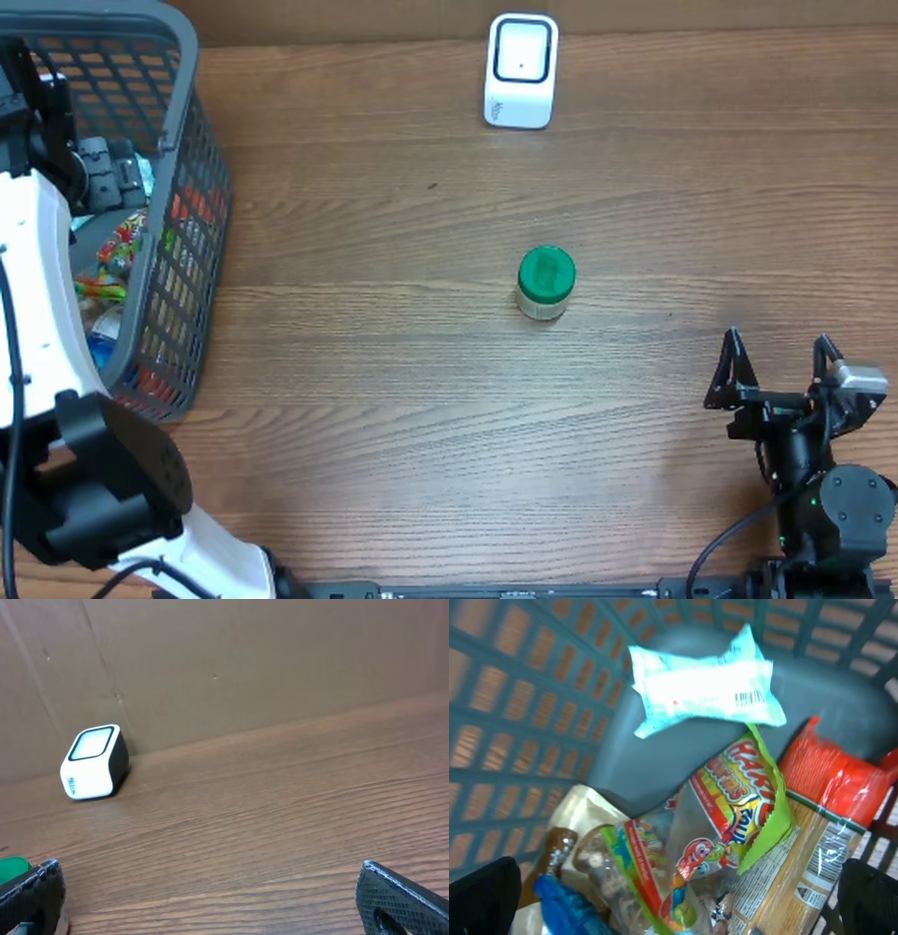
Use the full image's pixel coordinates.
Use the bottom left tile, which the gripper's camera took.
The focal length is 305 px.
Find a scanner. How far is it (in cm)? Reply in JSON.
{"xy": [93, 763], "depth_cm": 49.1}
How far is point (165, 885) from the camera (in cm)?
31.8
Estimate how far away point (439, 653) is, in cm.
55.3
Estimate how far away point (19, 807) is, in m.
0.56
